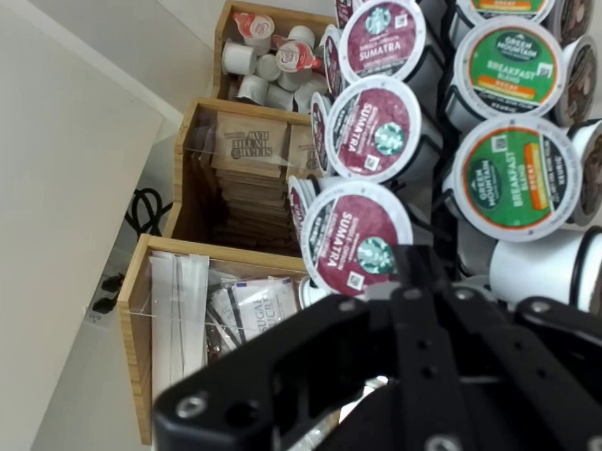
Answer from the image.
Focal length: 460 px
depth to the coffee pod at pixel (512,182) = 171mm
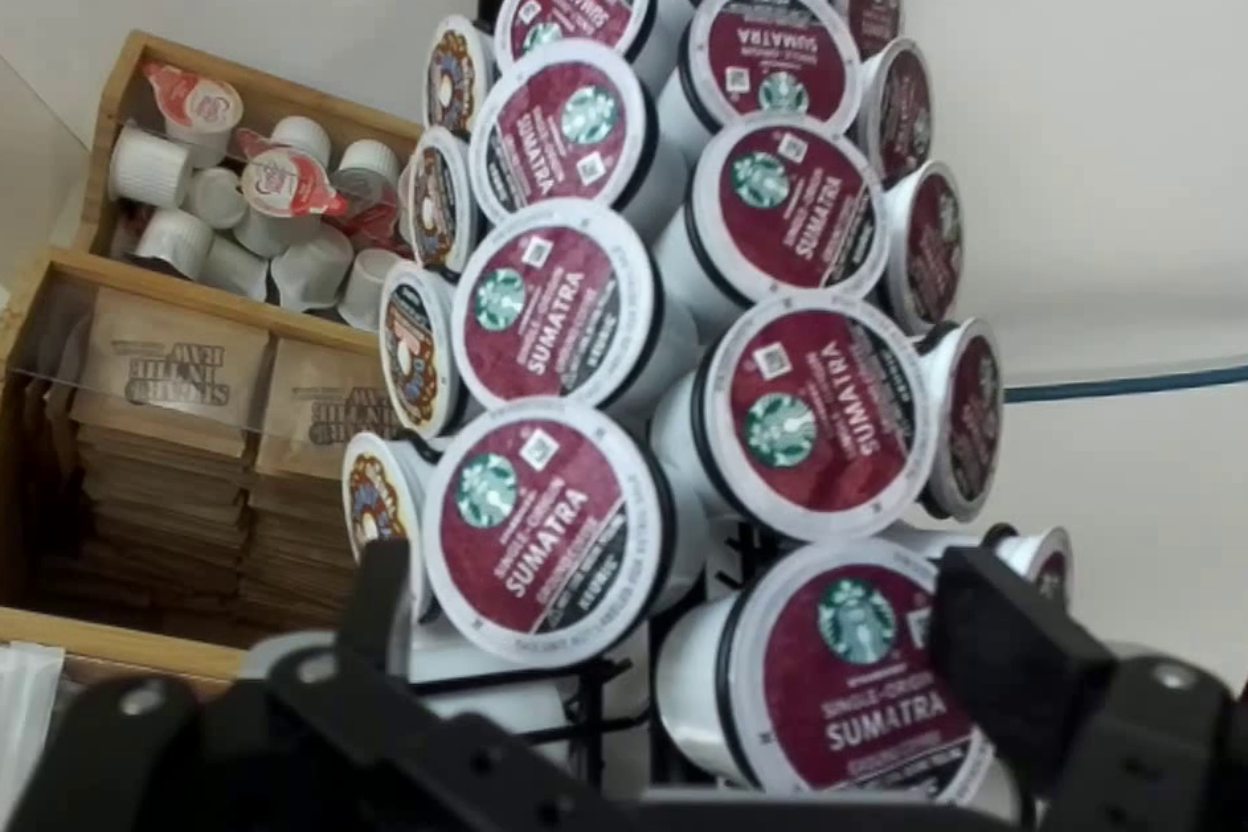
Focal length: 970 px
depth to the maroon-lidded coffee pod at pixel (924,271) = 226mm
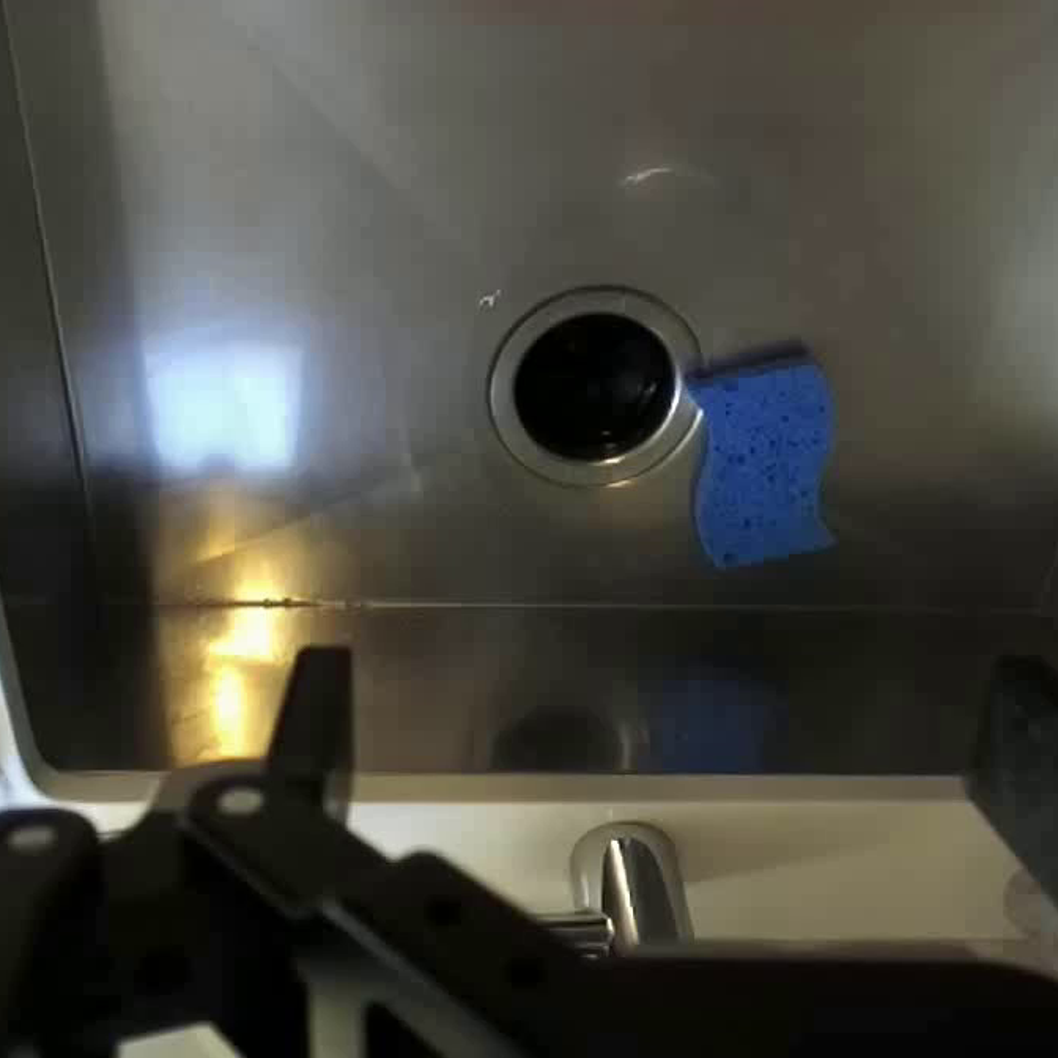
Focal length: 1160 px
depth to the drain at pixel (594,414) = 619mm
